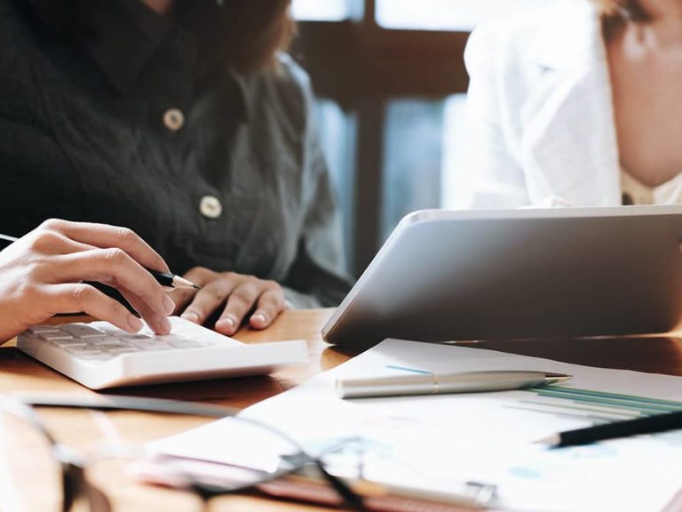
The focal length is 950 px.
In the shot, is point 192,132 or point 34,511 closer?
point 34,511

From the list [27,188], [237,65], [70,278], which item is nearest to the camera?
[70,278]

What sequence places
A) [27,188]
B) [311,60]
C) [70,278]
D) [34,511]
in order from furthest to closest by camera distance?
[311,60], [27,188], [70,278], [34,511]

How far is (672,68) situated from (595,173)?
26 centimetres

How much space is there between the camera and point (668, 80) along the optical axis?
167 cm

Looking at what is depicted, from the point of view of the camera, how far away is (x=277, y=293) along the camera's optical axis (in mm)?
962

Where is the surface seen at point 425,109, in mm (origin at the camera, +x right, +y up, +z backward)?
(216, 373, -2424)

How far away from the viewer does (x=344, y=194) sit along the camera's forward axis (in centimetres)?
242

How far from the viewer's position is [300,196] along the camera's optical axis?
145 centimetres

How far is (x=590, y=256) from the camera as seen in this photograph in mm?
736

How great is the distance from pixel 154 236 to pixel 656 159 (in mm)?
893

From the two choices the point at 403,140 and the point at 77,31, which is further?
the point at 403,140

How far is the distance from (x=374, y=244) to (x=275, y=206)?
42.8 inches

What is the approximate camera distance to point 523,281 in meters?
0.76

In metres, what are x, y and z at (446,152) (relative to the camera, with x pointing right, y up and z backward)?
(0.28, 0.27, -2.49)

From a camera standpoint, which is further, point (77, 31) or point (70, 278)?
point (77, 31)

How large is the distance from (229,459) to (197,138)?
891mm

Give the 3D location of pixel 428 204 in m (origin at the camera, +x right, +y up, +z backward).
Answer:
(0.23, 0.14, -2.49)

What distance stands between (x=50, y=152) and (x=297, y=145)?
45cm

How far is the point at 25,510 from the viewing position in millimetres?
418

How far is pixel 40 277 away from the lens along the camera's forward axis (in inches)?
27.1

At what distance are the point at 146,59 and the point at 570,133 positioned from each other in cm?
75

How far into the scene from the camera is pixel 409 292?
0.74 meters
